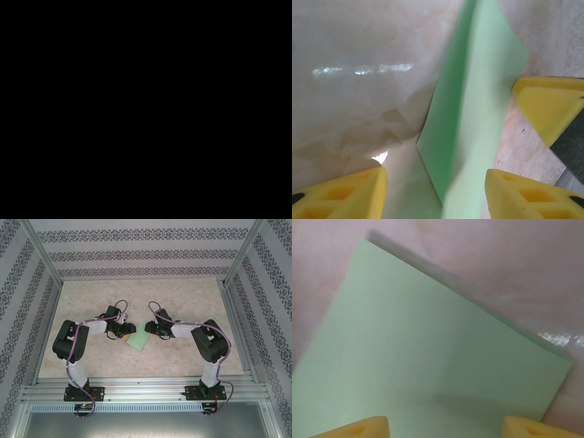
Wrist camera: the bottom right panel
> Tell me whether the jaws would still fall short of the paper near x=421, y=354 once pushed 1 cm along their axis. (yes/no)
Yes
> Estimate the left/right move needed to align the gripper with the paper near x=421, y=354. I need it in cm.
Left 1 cm
